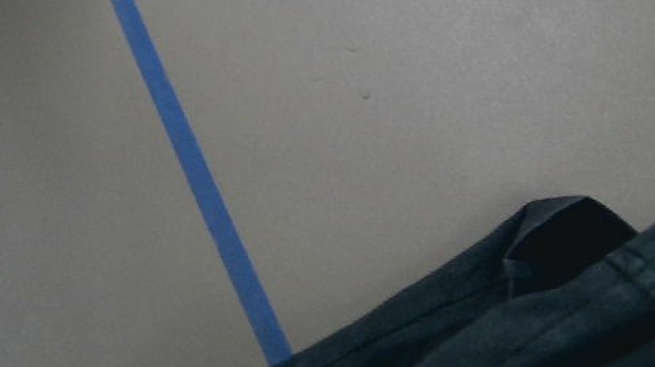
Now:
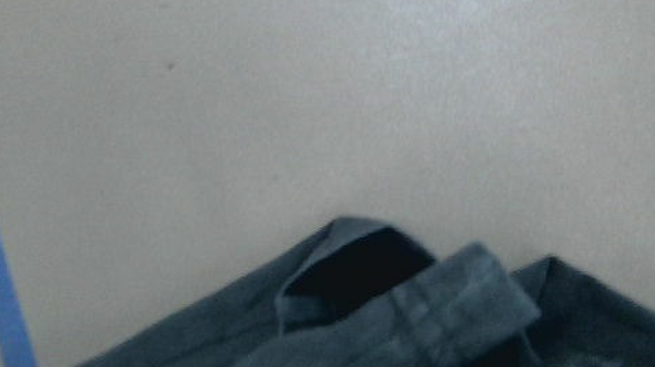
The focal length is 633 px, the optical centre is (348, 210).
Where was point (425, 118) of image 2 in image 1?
[582, 119]
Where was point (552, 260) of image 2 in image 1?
out of view
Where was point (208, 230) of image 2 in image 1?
[414, 223]
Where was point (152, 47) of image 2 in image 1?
[349, 84]
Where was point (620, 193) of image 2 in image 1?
out of view
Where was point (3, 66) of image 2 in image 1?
[228, 109]
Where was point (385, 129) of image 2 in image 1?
[550, 131]
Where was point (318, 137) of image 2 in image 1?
[495, 142]
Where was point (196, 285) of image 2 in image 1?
[409, 266]
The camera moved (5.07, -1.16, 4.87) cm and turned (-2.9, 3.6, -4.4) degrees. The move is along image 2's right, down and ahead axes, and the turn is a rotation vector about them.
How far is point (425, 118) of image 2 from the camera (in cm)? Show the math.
In image 1: (582, 119)
Lens distortion: small
Without the rotation = (582, 119) rotated by (2.9, -3.6, 4.4) degrees = (547, 105)
Shift in x = 547 - 425 = 122 px
Pixels from centre = 547 - 348 = 199 px
Depth = (focal length · move right - pixels from centre · move ahead) / shift = (633 · 5.07 - 199 · 4.87) / 122 = (3209.31 - 969.13) / 122 = 2240.18 / 122 = 18.4 cm
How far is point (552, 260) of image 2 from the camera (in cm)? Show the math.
In image 1: out of view, so can't triangulate
Estimated depth ≈ 17.1 cm
